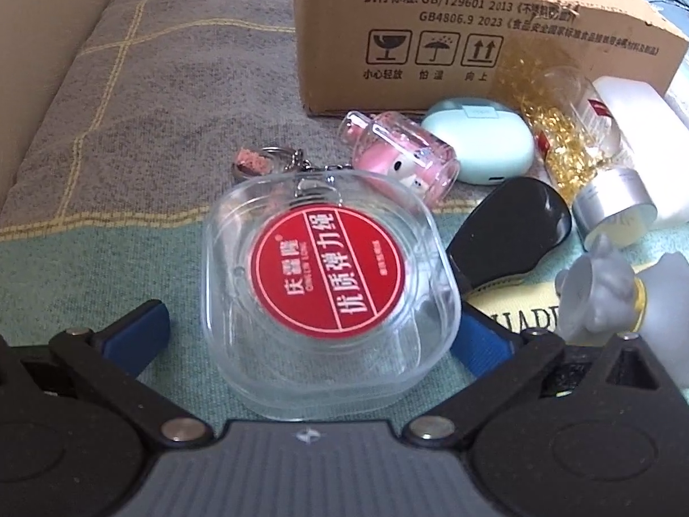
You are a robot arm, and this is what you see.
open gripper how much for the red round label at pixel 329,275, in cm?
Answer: It measures about 4.4 cm.
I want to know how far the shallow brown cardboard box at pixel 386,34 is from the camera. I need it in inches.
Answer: Maybe 6.9 in.
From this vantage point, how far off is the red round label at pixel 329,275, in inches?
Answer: Its depth is about 4.6 in.
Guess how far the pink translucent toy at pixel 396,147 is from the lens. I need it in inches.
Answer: It's 6.5 in away.
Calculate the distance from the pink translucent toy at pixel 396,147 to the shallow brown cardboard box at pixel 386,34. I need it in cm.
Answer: Just about 5.4 cm.
